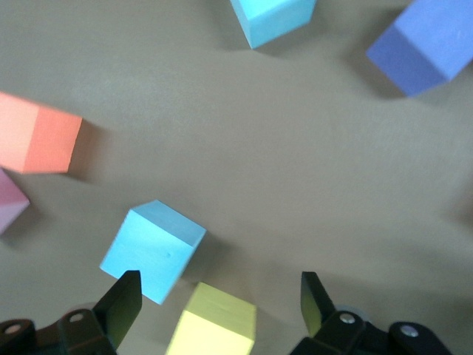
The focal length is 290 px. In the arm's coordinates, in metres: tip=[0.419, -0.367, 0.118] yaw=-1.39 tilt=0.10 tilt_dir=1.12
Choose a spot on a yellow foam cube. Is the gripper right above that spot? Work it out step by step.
Yellow foam cube: pixel (213, 325)
Where the gripper would land: (239, 238)
Offset right in the image ≈ -0.018 m
Offset up in the image ≈ -0.061 m
Image right, in the arm's axes = (cos(yaw), sin(yaw)) = (cos(-1.39), sin(-1.39)) = (0.180, -0.984)
Image up, in the arm's axes = (-sin(yaw), cos(yaw)) = (0.984, 0.180)
Move = offset right × image right + offset up × image up = -0.018 × (0.180, -0.984) + (-0.061) × (0.984, 0.180) = (-0.063, 0.007) m
New position = tip + move = (0.419, -0.367) + (-0.063, 0.007) = (0.356, -0.360) m
Distance to move = √((-0.063)² + 0.007²) = 0.063 m
Lined up (within 0.02 m)? 0.063 ≥ 0.02, so no
